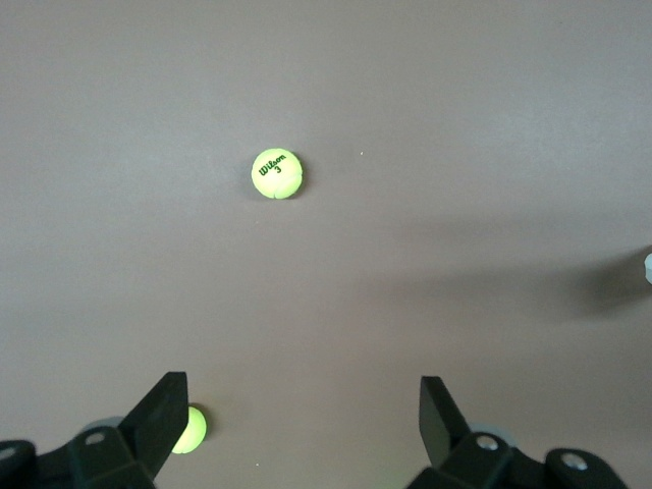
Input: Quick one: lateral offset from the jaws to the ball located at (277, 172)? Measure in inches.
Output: Looks like 2.3in left.
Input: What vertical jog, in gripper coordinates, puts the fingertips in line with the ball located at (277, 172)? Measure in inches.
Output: Shift 5.1in up.
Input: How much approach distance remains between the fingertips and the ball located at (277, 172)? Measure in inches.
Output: Something like 14.3in.
